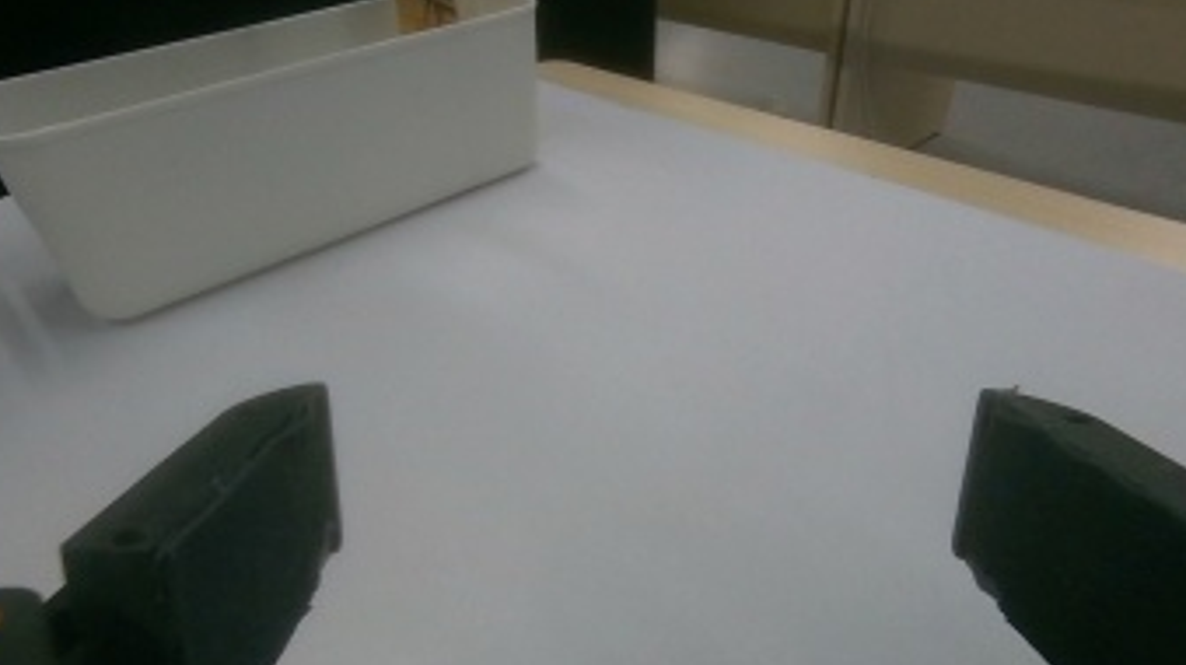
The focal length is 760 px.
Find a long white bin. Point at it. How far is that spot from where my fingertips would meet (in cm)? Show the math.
Where the fingertips would meet: pixel (636, 414), depth: about 11.2 cm
Long white bin: pixel (208, 152), depth: about 34.3 cm
Forward = object depth - fingertip depth = 34.3 - 11.2 = 23.1 cm
Right of the fingertips: about -17.6 cm
Down from the fingertips: about -10.5 cm
Total distance = sqrt(forward^2 + right^2 + down^2) = sqrt(23.1^2 + (-17.6)^2 + (-10.5)^2) = 30.9 cm
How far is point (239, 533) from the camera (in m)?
0.071
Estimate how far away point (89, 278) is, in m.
0.343
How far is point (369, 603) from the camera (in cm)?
22.8
